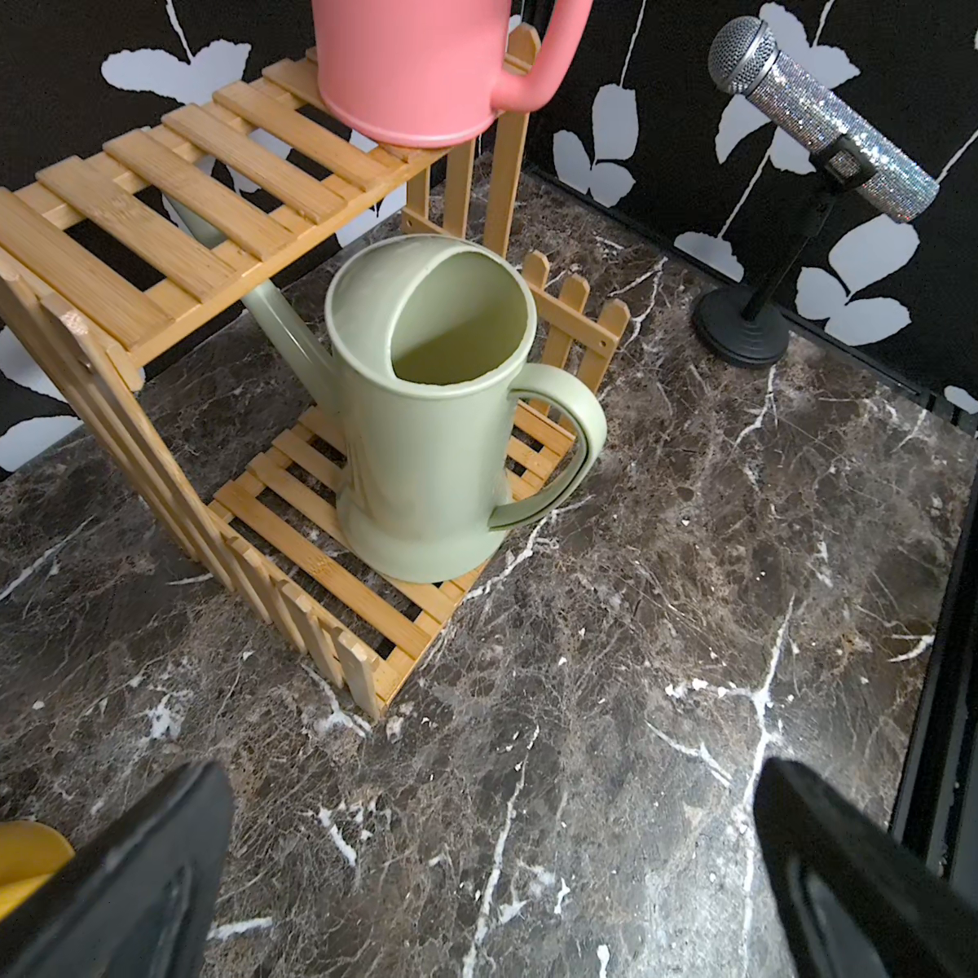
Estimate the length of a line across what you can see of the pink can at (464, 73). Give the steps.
Real span ≈ 11.6 cm
Opposite edges: (319, 73), (565, 73)
Span in pixels = 565 - 319 = 246 px
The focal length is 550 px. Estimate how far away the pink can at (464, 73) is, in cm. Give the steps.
Distance from the camera = focal length * real span / span in pixels = 550 * 11.6 / 246 = 25.9 cm
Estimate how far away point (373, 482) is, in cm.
34.7
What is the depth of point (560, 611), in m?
0.456
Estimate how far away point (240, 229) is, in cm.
23.0
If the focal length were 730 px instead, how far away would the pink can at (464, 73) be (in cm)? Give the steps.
Distance from the camera = focal length * real span / span in pixels = 730 * 11.6 / 246 = 34.4 cm
